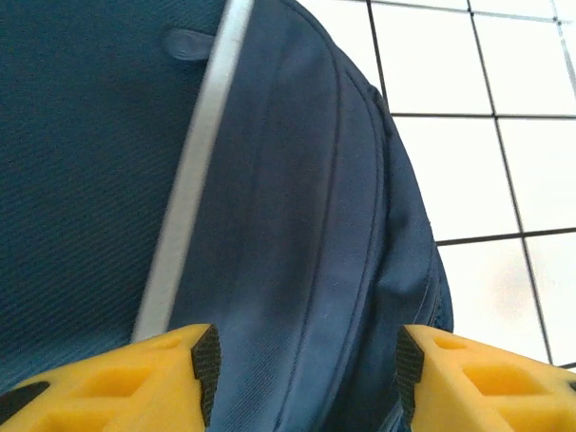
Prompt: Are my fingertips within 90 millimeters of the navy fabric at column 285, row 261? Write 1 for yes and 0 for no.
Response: 1

